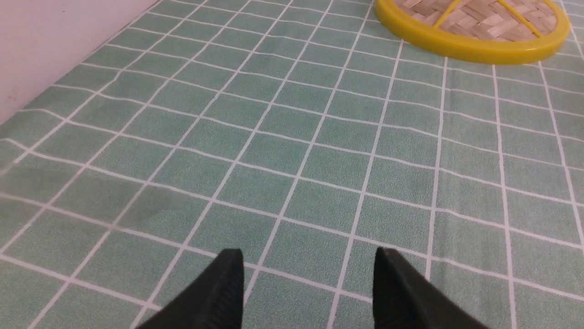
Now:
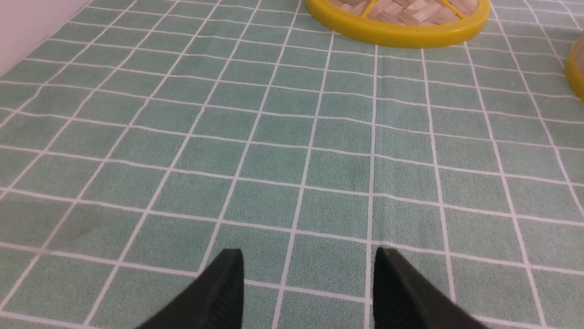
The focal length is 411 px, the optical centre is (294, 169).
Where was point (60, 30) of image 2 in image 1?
[140, 19]
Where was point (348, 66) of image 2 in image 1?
[416, 77]
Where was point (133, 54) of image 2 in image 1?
[206, 48]
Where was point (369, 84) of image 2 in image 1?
[437, 96]
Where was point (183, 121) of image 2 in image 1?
[250, 117]
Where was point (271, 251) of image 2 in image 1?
[329, 253]
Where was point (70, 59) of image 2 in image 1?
[148, 48]
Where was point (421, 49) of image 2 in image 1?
[493, 65]
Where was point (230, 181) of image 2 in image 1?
[292, 179]
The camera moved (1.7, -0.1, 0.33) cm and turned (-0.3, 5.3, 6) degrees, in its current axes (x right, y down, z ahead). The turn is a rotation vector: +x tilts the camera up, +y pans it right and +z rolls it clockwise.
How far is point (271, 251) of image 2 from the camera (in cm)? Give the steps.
Same point in image 1: (329, 253)
Lens distortion: small
Without the rotation = (329, 253) rotated by (0.3, -5.3, -6) degrees = (299, 248)
Disparity in x = 299 - 271 = 28 px
Pixels from centre = 299 - 294 = 5 px
Depth = (focal length * move right - pixels from centre * move ahead) / disparity = (411 * 1.7 - 5 * 0.33) / 28 = (698.7 - 1.65) / 28 = 697.05 / 28 = 24.9 cm
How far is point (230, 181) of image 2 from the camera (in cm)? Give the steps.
Same point in image 1: (292, 179)
Lens distortion: small
Without the rotation = (292, 179) rotated by (0.3, -5.3, -6) degrees = (255, 179)
Disparity in x = 255 - 230 = 25 px
Pixels from centre = 255 - 294 = -39 px
Depth = (focal length * move right - pixels from centre * move ahead) / disparity = (411 * 1.7 - (-39) * 0.33) / 25 = (698.7 - (-12.87)) / 25 = 711.57 / 25 = 28.5 cm
